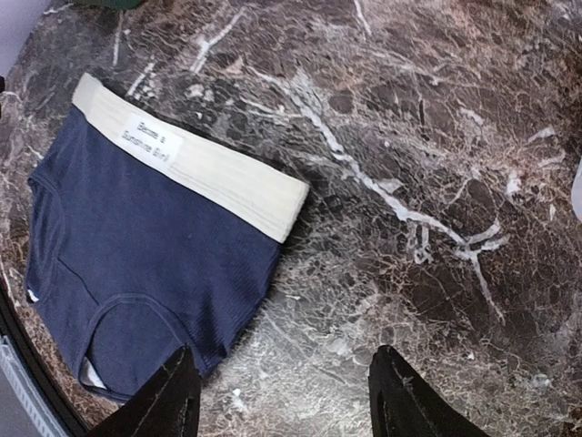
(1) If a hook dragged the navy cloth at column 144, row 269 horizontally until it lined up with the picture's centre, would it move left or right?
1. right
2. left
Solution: 1
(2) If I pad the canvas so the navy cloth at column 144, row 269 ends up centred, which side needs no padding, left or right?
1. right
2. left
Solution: 1
